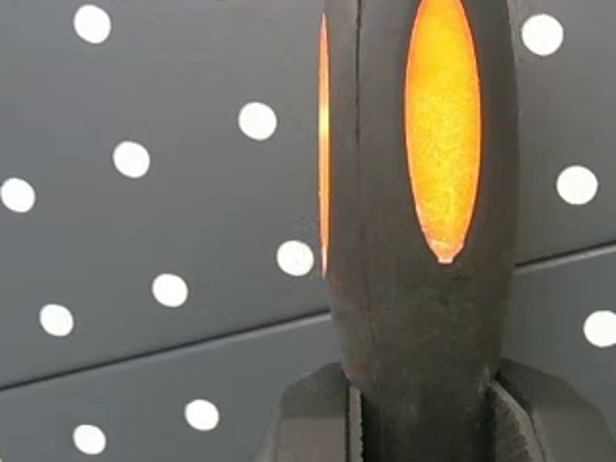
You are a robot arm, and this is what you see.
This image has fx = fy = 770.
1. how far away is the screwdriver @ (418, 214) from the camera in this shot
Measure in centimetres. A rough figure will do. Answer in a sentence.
Its depth is about 8 cm.
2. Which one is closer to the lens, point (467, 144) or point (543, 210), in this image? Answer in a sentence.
It looks like point (467, 144) is nearer.
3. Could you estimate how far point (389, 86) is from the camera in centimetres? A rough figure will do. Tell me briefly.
8 cm.
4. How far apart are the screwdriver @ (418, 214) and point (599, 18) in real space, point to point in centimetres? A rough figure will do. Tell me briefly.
7 cm
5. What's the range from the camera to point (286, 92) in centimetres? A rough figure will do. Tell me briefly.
About 14 cm from the camera.
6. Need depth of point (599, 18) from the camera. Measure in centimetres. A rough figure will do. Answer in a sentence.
The camera is 12 cm from point (599, 18).
